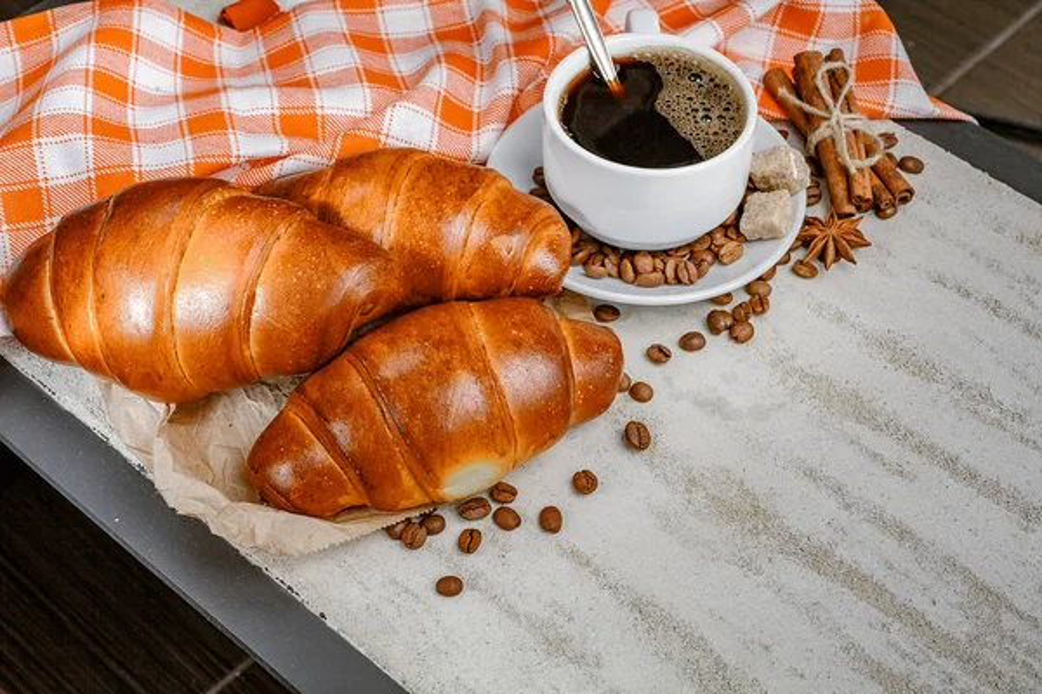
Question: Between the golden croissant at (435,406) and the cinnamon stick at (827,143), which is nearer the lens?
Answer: The golden croissant

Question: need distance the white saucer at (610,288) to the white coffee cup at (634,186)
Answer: 5.2 centimetres

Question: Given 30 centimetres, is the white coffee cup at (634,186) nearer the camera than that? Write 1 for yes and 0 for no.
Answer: 0

